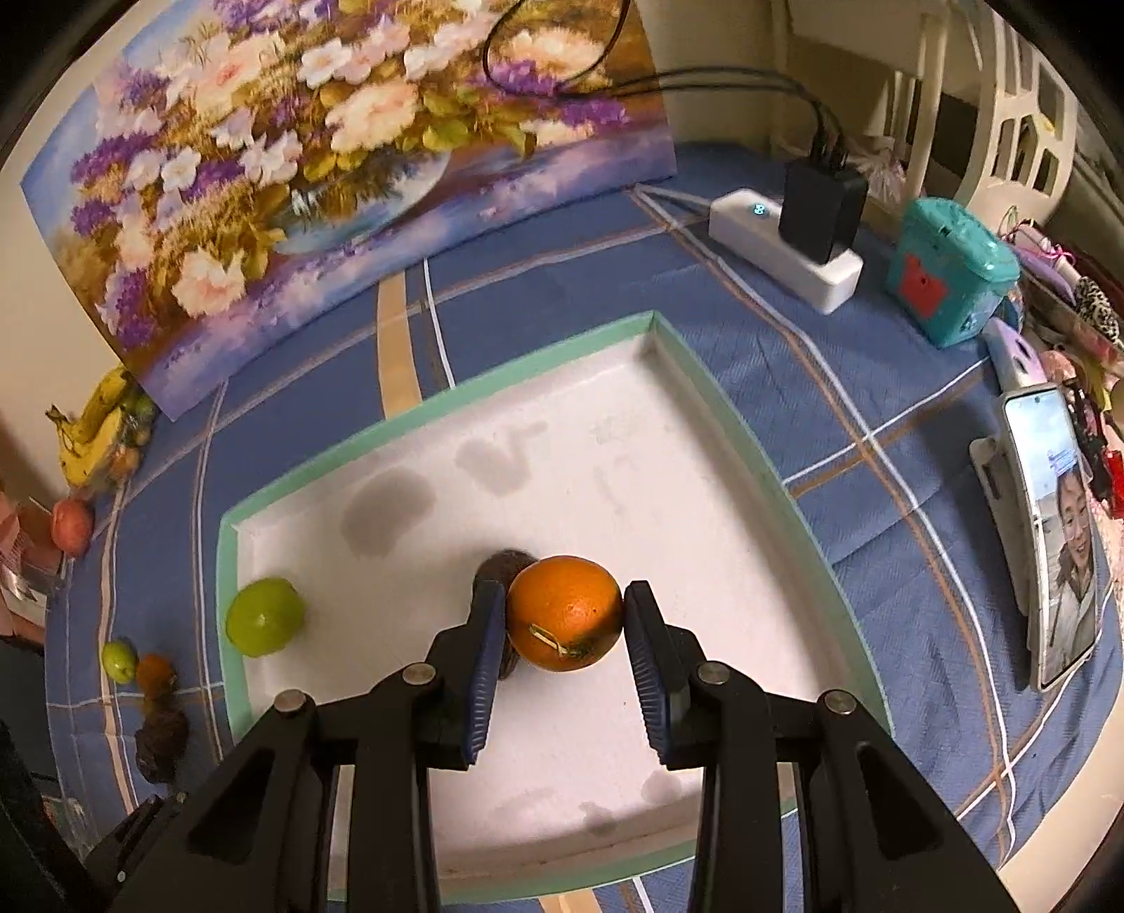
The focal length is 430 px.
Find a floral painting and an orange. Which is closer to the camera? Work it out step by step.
Floral painting: at (306, 204), depth ≈ 25.2 cm
Orange: at (563, 603), depth ≈ 11.0 cm
Depths: 11.0 < 25.2
Closer: orange
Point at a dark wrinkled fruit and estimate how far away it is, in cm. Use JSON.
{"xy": [501, 565], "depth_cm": 16.6}
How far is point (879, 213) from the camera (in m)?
0.270
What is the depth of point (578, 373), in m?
0.227
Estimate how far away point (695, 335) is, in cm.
23.4
